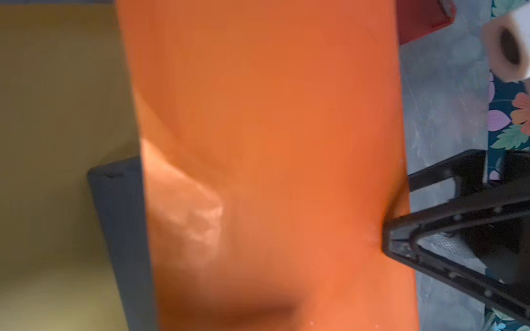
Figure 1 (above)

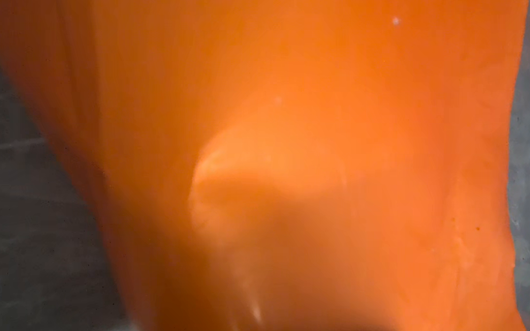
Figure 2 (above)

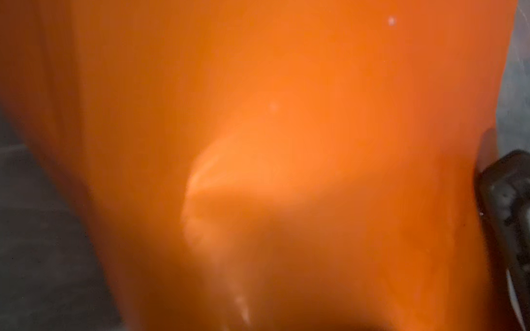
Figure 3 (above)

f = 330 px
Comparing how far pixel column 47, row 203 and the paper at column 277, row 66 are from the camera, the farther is pixel column 47, row 203.
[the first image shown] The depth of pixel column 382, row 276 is 148 mm.
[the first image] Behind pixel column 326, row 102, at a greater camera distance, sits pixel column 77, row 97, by 30 mm.
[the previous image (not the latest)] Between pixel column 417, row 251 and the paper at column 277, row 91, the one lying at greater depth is pixel column 417, row 251.
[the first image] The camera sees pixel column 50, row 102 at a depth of 125 mm.
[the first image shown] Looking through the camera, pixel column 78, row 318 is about 129 mm away.
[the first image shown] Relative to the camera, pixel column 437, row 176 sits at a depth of 201 mm.
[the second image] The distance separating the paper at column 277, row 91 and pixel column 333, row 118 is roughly 13 mm.
